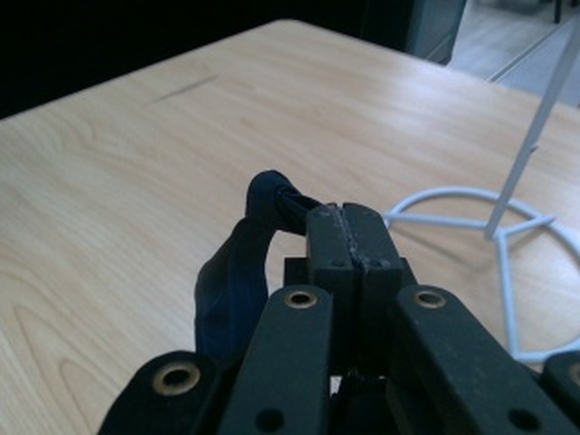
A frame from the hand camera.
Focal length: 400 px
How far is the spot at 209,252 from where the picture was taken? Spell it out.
two hundred fifty-two millimetres
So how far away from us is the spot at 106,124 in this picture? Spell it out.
three hundred sixty-three millimetres
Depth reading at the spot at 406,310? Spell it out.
sixty-seven millimetres
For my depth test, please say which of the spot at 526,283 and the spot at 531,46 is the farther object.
the spot at 531,46
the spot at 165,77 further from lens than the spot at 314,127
yes
